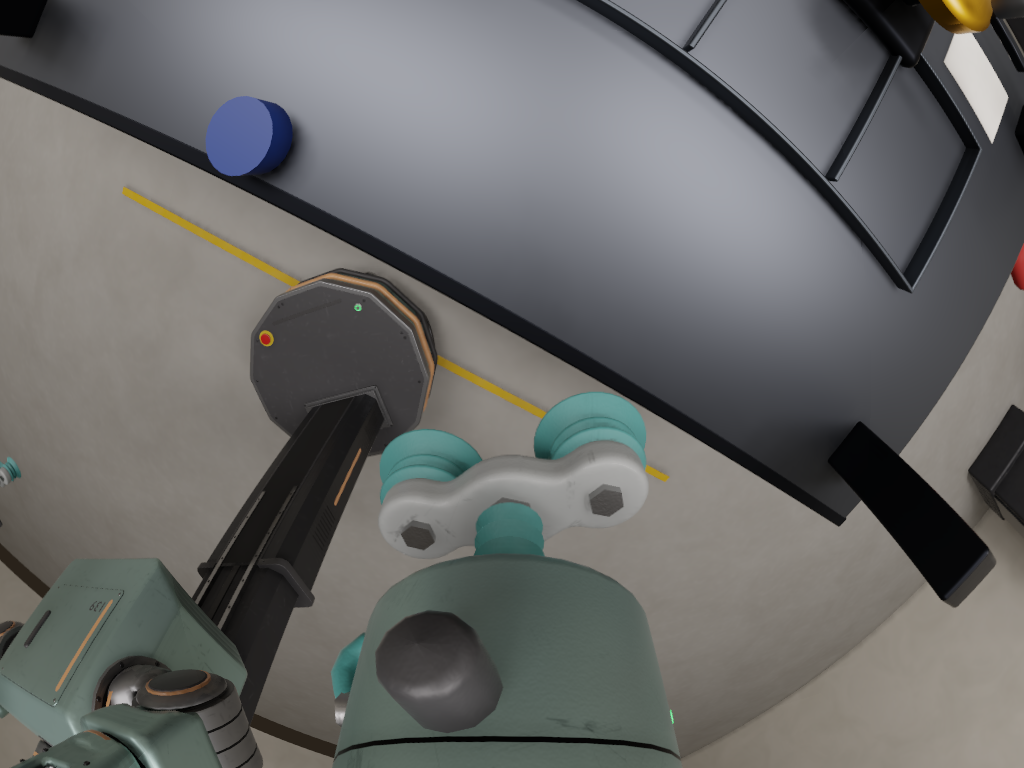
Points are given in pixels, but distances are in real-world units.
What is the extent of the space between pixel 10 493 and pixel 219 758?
13.035 feet

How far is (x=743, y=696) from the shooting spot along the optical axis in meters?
2.73

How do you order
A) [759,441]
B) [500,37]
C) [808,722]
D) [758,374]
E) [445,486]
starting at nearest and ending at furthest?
[445,486] → [500,37] → [758,374] → [759,441] → [808,722]

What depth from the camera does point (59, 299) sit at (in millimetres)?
1321

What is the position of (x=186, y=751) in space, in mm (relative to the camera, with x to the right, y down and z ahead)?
(-238, 268, 194)

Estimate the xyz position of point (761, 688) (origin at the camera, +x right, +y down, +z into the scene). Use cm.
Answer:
(199.2, 243.1, 270.0)

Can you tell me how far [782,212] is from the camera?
46.5 cm

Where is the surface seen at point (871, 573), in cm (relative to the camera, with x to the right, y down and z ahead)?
(232.7, 122.7, 213.5)

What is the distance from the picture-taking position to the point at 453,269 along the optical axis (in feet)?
1.64

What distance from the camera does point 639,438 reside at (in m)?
0.13

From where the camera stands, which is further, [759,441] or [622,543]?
[622,543]

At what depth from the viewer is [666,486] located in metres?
1.73

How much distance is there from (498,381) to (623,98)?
1158 mm

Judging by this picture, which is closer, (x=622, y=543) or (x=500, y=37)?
(x=500, y=37)

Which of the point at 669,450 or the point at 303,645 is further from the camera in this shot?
the point at 303,645

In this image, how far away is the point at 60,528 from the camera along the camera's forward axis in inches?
77.46

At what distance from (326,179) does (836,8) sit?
685 mm

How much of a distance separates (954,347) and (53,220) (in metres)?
2.92

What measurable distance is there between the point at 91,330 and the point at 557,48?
7.034 feet

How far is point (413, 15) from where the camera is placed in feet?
1.22

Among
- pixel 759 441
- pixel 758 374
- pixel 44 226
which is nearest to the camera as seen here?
pixel 758 374

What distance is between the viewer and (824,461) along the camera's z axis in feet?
2.06

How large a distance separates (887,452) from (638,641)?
2.350ft
